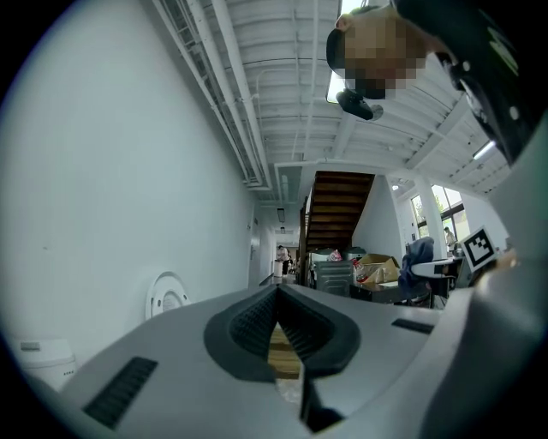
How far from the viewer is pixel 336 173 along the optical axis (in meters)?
2.167

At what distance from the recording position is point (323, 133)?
5.208 ft

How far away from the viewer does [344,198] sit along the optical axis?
252.8 centimetres

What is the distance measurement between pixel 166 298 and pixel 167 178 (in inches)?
32.75

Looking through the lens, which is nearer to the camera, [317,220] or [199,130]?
[199,130]

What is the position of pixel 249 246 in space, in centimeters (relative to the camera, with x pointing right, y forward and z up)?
(-51.6, 271.7, -55.3)

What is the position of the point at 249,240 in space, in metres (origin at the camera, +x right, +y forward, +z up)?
(-0.514, 2.719, -0.422)

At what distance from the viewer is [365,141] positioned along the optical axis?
1545 millimetres

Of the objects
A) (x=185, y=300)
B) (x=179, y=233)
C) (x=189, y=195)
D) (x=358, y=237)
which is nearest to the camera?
(x=185, y=300)

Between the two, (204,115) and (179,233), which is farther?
(204,115)

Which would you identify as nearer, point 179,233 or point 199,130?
point 179,233

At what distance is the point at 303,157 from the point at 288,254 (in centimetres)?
349.4

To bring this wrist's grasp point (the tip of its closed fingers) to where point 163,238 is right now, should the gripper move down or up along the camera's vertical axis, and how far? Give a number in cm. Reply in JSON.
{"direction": "down", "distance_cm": 7.1}

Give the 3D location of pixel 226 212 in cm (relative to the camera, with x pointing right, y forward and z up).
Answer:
(-65.6, 173.5, 12.1)

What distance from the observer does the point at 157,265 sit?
0.662 m

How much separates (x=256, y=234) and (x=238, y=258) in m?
1.181

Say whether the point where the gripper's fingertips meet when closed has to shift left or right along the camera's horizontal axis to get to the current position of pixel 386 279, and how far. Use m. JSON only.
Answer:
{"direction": "right", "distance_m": 1.440}

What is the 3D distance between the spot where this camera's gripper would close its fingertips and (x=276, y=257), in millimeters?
4767

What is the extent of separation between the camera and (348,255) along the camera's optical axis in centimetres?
236.4

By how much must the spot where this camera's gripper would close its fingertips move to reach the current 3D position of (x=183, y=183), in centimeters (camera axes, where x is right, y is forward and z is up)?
(-76.1, 82.3, 36.4)

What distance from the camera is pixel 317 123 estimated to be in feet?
4.774

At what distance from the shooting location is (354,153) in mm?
1810

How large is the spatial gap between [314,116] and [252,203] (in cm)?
208.6

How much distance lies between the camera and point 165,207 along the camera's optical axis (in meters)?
0.762

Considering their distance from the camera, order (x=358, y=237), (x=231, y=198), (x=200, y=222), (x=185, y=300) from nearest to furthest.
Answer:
(x=185, y=300), (x=200, y=222), (x=231, y=198), (x=358, y=237)

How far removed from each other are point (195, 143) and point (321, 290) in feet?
7.097

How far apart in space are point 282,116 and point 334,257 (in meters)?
2.162
